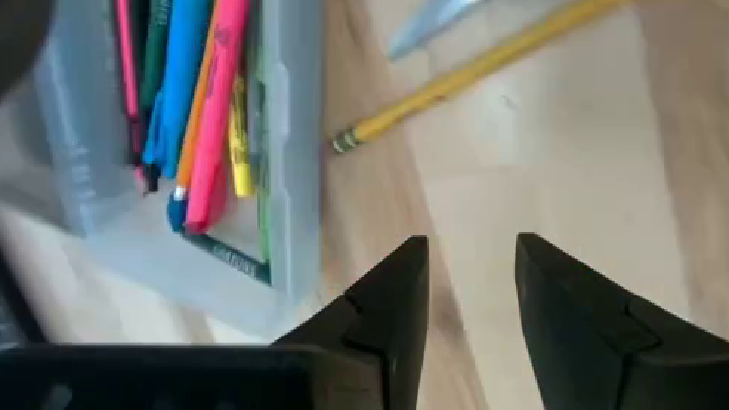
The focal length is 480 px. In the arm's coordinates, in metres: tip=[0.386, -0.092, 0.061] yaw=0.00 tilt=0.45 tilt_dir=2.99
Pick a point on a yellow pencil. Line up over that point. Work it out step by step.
Yellow pencil: pixel (546, 28)
Where the gripper would land: (544, 179)
Gap right in the picture ≈ -0.001 m
Gap up in the picture ≈ 0.050 m
Picture right, in the arm's axes = (cos(yaw), sin(yaw)) = (cos(0.00), sin(0.00)) = (1.000, 0.000)
Picture up, in the arm's axes = (-sin(yaw), cos(yaw)) = (0.000, 1.000)
Move = gap right × picture right + gap up × picture up = -0.001 × (1.000, 0.000) + 0.050 × (0.000, 1.000) = (-0.001, 0.050) m
Target = tip + move = (0.386, -0.092) + (-0.001, 0.050) = (0.385, -0.042) m
Distance to move = √((-0.001)² + 0.050²) = 0.050 m
Already lined up (within 0.02 m)? 0.050 ≥ 0.02, so no
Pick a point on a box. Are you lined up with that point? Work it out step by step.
Box: pixel (297, 126)
Where the gripper would land: (544, 179)
Gap right in the picture ≈ -0.084 m
Gap up in the picture ≈ 0.017 m
Picture right, in the arm's axes = (cos(yaw), sin(yaw)) = (cos(0.00), sin(0.00)) = (1.000, 0.000)
Picture up, in the arm's axes = (-sin(yaw), cos(yaw)) = (0.000, 1.000)
Move = gap right × picture right + gap up × picture up = -0.084 × (1.000, 0.000) + 0.017 × (0.000, 1.000) = (-0.084, 0.017) m
Target = tip + move = (0.386, -0.092) + (-0.084, 0.017) = (0.302, -0.075) m
Distance to move = √((-0.084)² + 0.017²) = 0.086 m
Lined up (within 0.02 m)? 0.086 ≥ 0.02, so no
